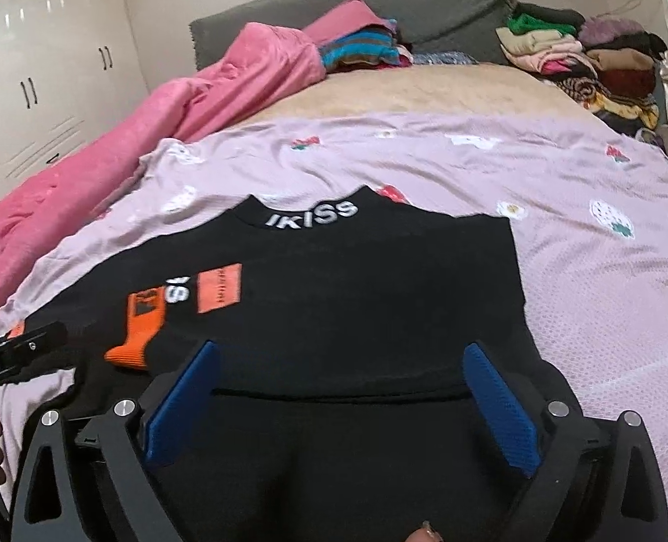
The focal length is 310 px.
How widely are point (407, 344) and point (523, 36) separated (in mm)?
1703

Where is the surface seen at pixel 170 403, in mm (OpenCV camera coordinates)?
(-47, 39, 74)

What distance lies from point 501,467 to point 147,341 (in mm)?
260

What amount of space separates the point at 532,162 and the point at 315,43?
1402 mm

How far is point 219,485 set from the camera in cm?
13.6

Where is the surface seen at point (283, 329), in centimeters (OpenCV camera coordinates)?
(-3.5, 4.1, 20.8)

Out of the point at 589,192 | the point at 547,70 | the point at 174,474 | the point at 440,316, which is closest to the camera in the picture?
the point at 174,474

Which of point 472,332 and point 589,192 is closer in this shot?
point 472,332

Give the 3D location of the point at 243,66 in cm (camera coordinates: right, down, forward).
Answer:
(-37.9, -83.3, 101.2)

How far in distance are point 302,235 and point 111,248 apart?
0.922 ft

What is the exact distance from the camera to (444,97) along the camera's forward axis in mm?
726

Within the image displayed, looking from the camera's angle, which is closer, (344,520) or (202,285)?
(344,520)

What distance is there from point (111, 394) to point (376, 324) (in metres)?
0.222

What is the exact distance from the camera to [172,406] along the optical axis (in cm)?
7.4

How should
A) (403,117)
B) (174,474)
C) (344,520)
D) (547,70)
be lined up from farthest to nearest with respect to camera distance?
(547,70) → (403,117) → (174,474) → (344,520)

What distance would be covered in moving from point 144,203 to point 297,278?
1.404 feet

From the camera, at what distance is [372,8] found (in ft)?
4.311

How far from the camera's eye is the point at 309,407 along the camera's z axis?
167 mm

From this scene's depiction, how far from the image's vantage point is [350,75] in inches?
47.62

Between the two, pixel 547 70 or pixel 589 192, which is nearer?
pixel 589 192

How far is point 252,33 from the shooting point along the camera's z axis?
1058mm

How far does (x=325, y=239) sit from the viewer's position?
28.2 centimetres

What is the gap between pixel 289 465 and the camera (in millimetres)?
145
